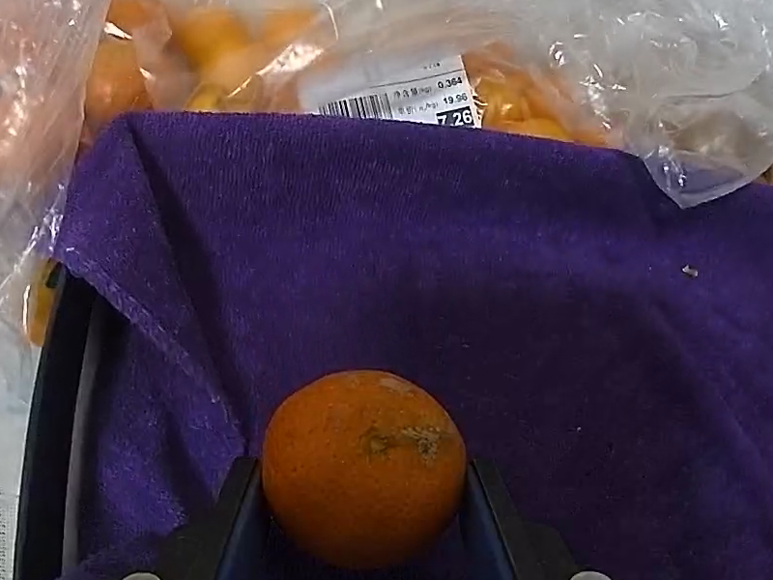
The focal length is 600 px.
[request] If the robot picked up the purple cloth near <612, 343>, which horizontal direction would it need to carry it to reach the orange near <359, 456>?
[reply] left
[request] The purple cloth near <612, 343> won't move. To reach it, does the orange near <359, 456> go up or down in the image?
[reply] up
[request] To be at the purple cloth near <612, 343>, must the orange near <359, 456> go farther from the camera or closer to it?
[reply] farther
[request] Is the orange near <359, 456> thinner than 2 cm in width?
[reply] No.
